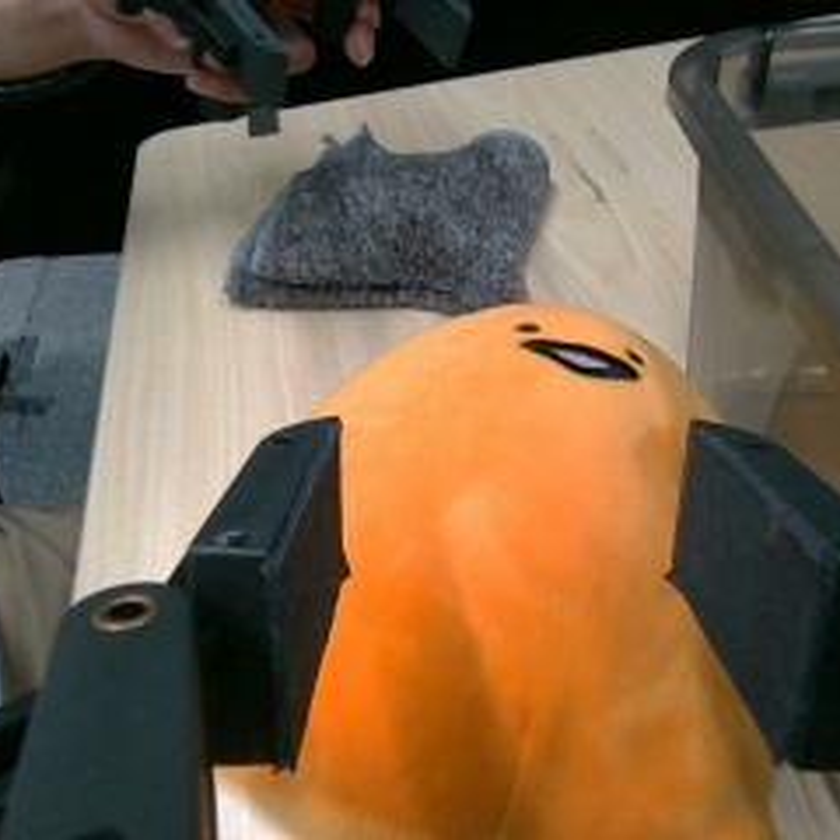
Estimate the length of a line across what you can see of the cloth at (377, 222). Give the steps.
True size ~ 13.6 cm
Endpoints: (257, 222), (533, 222)
Apparent size = 533 - 257 = 276 px
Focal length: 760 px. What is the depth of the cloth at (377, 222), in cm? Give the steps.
Depth = focal length * true size / apparent size = 760 * 13.6 / 276 = 37.4 cm
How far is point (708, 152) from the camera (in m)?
0.186
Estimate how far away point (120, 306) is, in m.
0.381
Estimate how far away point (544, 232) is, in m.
0.397
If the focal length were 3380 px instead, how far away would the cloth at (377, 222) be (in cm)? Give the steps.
Depth = focal length * true size / apparent size = 3380 * 13.6 / 276 = 166.6 cm
